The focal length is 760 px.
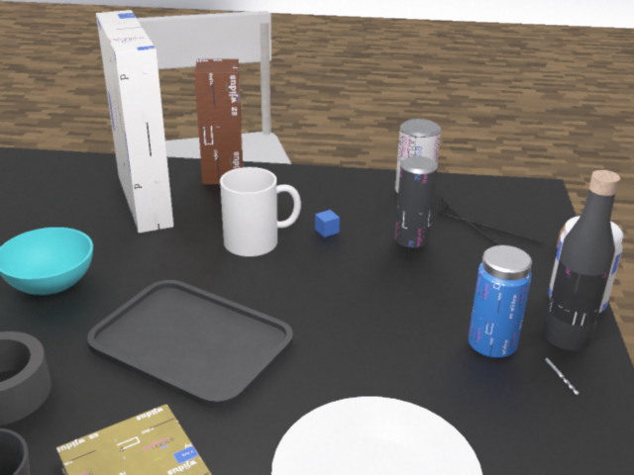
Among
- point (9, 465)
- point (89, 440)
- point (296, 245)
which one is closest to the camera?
point (9, 465)

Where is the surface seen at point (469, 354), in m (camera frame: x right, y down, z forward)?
(0.189, 0.146, 0.945)

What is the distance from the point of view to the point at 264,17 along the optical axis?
2261 mm

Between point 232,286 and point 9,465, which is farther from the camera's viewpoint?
point 232,286

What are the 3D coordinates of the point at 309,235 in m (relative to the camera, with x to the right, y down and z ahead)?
(-0.012, -0.004, 1.178)

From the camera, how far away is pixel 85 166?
4.472 feet

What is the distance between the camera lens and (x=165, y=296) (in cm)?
103.3

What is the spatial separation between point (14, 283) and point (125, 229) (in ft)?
0.740

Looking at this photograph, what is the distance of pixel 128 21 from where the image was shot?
3.756ft

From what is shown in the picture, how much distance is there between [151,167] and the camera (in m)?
1.127

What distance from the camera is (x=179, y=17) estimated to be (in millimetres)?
2201

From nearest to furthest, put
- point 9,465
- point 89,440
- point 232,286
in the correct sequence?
1. point 9,465
2. point 89,440
3. point 232,286

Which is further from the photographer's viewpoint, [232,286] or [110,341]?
[232,286]

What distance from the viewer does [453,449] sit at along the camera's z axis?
794mm

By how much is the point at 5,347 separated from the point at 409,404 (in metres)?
0.473

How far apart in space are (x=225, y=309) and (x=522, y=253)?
1.278 ft

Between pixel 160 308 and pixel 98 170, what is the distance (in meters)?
0.440

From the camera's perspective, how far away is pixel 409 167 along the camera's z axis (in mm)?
1083

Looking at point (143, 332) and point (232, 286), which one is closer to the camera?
point (143, 332)

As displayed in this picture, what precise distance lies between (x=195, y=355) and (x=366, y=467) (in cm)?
26.4

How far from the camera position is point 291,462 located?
30.59 inches

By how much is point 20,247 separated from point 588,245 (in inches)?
29.86

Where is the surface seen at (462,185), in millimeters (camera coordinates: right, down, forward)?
(253, -91, 1324)
